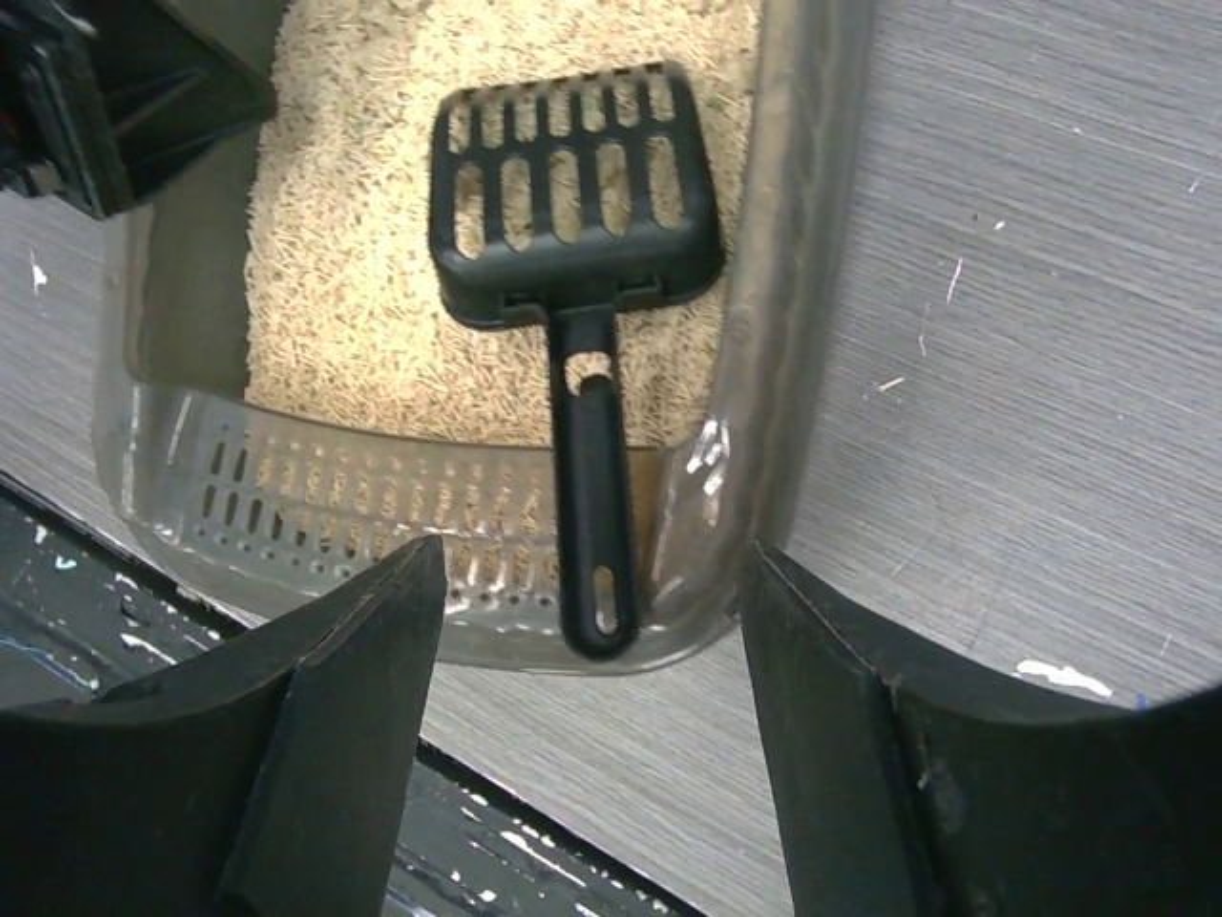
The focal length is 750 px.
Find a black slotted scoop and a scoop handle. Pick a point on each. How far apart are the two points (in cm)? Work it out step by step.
Black slotted scoop: at (575, 201), depth ≈ 24.2 cm
Scoop handle: at (587, 415), depth ≈ 22.1 cm
Gap across the image ≈ 7.1 cm
Depth gap = 24.2 − 22.1 = 2.1 cm
Straight-line distance = √(gap across the image² + depth gap²) = √(7.1² + 2.1²) = 7.4 cm
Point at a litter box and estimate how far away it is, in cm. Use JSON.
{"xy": [260, 507], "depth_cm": 26.2}
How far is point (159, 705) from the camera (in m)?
0.07
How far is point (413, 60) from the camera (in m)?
0.30
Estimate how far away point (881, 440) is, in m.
0.28
